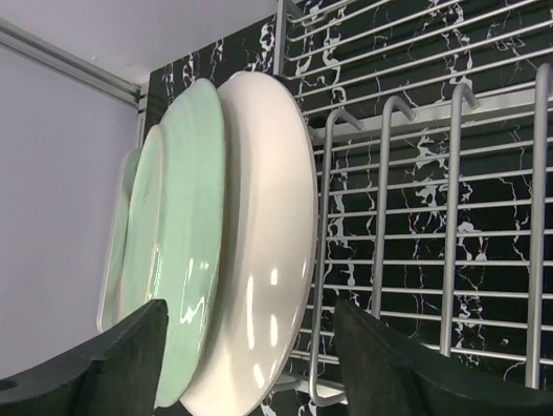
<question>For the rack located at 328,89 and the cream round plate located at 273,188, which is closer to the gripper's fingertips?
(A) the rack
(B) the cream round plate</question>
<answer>B</answer>
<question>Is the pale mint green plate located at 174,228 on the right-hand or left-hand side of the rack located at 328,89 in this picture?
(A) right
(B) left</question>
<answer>B</answer>
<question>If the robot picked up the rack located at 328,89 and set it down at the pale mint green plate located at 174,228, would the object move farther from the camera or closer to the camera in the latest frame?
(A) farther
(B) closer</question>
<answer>B</answer>
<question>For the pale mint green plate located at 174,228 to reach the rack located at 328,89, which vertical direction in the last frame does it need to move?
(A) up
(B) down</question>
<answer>A</answer>
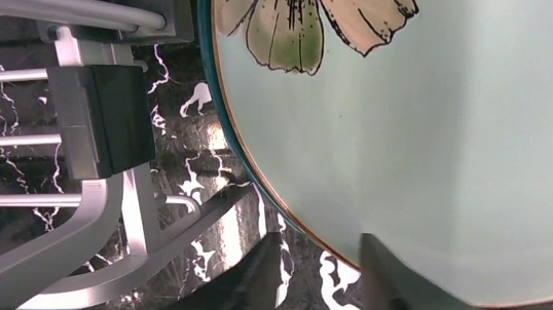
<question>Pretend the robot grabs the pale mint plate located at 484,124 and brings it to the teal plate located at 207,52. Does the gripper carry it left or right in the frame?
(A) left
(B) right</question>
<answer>A</answer>
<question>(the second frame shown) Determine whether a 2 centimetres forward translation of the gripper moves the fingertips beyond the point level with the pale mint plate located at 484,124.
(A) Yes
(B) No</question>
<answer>B</answer>
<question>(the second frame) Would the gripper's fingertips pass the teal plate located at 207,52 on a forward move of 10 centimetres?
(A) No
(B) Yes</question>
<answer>B</answer>
